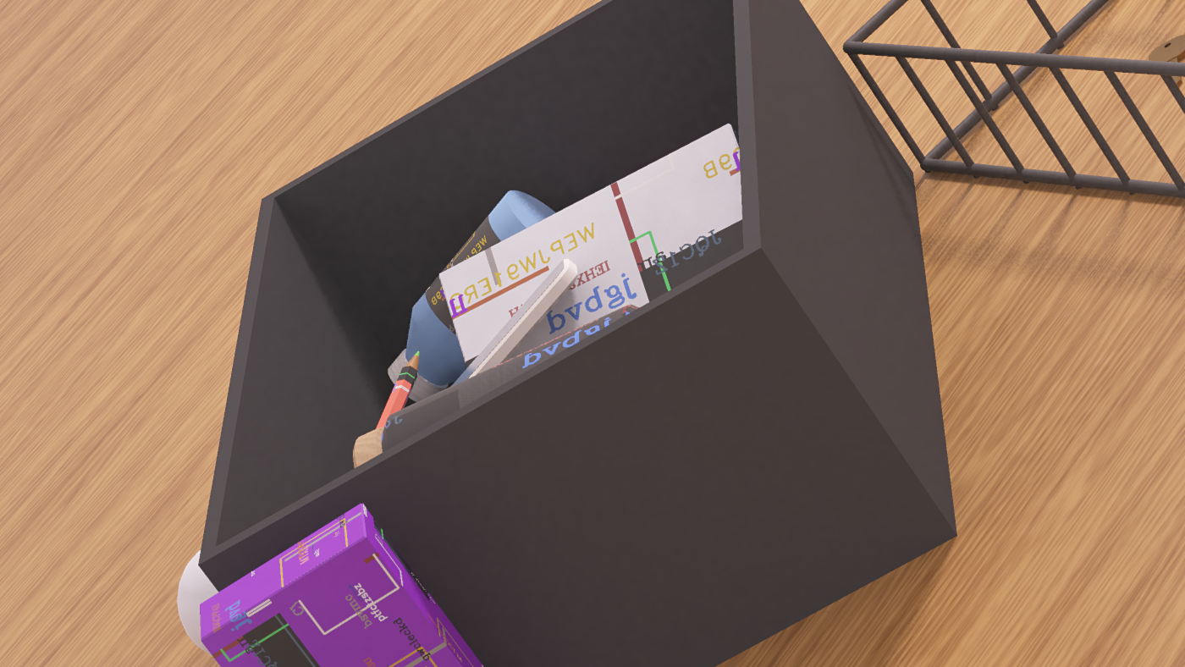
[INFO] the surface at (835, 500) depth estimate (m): 2.2
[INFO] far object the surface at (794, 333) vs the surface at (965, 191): surface at (965, 191)
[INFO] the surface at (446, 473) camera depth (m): 2.2
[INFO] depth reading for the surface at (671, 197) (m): 2.3
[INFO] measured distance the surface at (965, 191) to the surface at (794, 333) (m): 0.4
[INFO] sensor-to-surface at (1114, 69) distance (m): 2.3
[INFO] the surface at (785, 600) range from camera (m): 2.2
